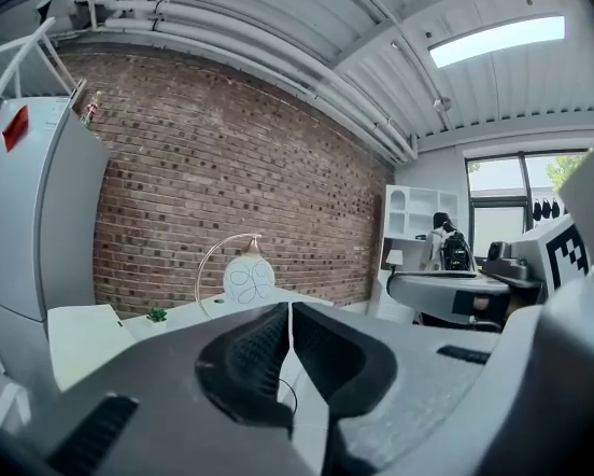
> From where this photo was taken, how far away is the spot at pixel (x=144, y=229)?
81.2 cm
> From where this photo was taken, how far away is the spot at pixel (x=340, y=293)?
193.7 cm
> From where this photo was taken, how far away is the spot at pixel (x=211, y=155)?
100.0 cm
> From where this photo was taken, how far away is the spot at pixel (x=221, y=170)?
105.5 cm
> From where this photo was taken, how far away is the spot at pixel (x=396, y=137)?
171.0 cm
